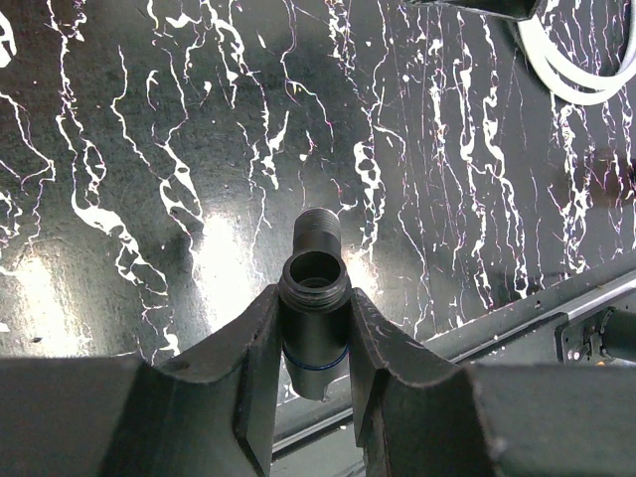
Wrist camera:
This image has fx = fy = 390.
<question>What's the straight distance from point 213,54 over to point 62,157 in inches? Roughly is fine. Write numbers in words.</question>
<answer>five inches</answer>
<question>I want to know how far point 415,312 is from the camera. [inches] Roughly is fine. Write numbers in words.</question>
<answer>fifteen inches</answer>
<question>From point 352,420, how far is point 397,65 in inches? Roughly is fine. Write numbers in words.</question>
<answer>thirteen inches</answer>
